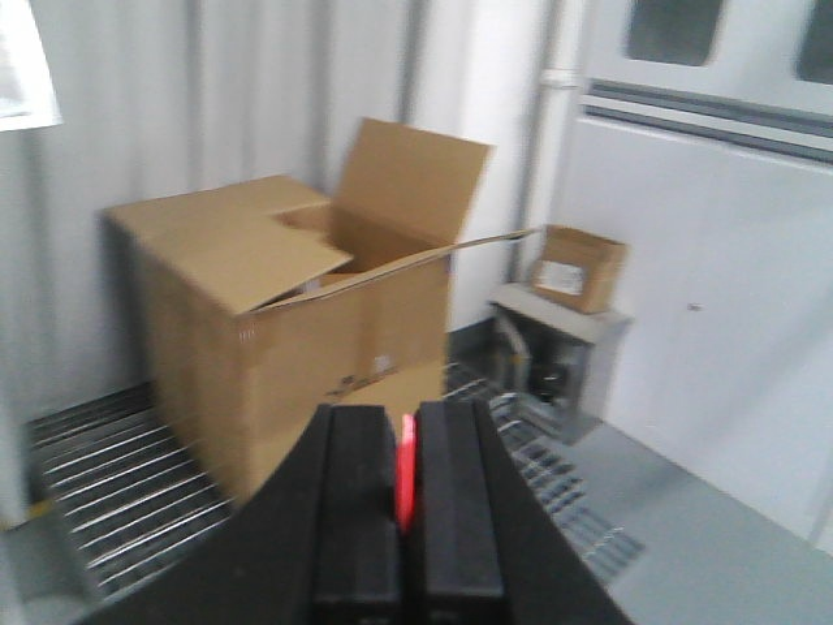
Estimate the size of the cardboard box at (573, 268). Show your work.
Physical size ~ 20.3 cm
Opposite edges: (540, 259), (615, 281)
Size in the image = sqrt((615 - 540)**2 + (281 - 259)**2) = 78 px
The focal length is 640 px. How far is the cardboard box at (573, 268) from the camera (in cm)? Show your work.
Depth = focal length * physical size / size in the image = 640 * 20.3 / 78 = 166.6 cm
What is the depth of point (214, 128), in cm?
151.1
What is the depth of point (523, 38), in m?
1.789
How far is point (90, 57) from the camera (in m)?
1.301
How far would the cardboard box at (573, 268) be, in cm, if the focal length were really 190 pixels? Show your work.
Depth = focal length * physical size / size in the image = 190 * 20.3 / 78 = 49.4 cm
